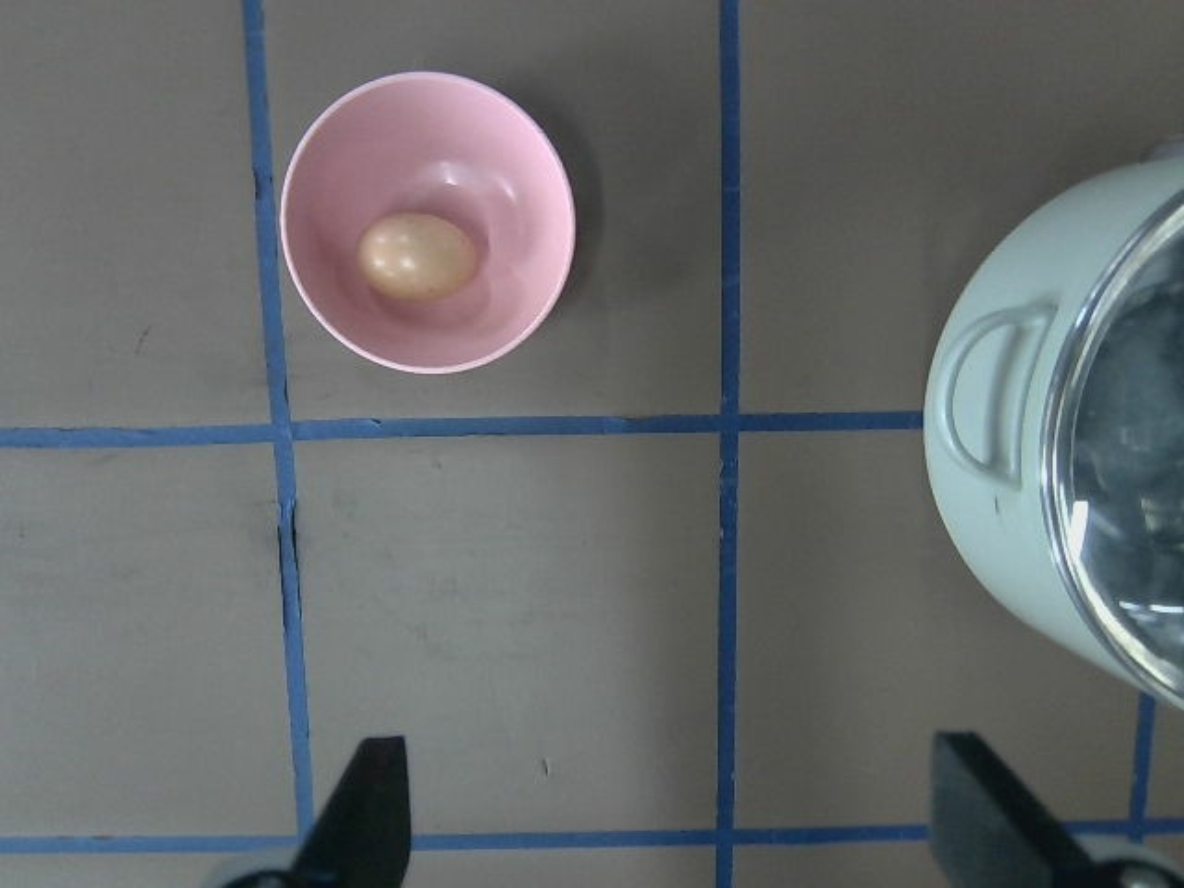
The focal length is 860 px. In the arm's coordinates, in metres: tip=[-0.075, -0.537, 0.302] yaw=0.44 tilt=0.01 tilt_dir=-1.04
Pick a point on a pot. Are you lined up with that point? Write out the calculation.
Pot: pixel (1055, 396)
Where the gripper would land: (619, 486)
Gap right in the picture ≈ 0.164 m
Gap up in the picture ≈ 0.055 m
Picture right, in the arm's axes = (cos(yaw), sin(yaw)) = (cos(0.44), sin(0.44)) = (0.905, 0.426)
Picture up, in the arm's axes = (-sin(yaw), cos(yaw)) = (-0.426, 0.905)
Move = gap right × picture right + gap up × picture up = 0.164 × (0.905, 0.426) + 0.055 × (-0.426, 0.905) = (0.125, 0.120) m
Target = tip + move = (-0.075, -0.537) + (0.125, 0.120) = (0.050, -0.417) m
Distance to move = √(0.125² + 0.120²) = 0.173 m
Lined up (within 0.02 m)? 0.173 ≥ 0.02, so no
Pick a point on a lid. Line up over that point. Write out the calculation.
Lid: pixel (1116, 406)
Where the gripper would land: (619, 486)
Gap right in the picture ≈ 0.242 m
Gap up in the picture ≈ 0.045 m
Picture right, in the arm's axes = (cos(yaw), sin(yaw)) = (cos(0.44), sin(0.44)) = (0.905, 0.426)
Picture up, in the arm's axes = (-sin(yaw), cos(yaw)) = (-0.426, 0.905)
Move = gap right × picture right + gap up × picture up = 0.242 × (0.905, 0.426) + 0.045 × (-0.426, 0.905) = (0.200, 0.144) m
Target = tip + move = (-0.075, -0.537) + (0.200, 0.144) = (0.125, -0.393) m
Distance to move = √(0.200² + 0.144²) = 0.246 m
Lined up to begin with (within 0.02 m)? 0.246 ≥ 0.02, so no
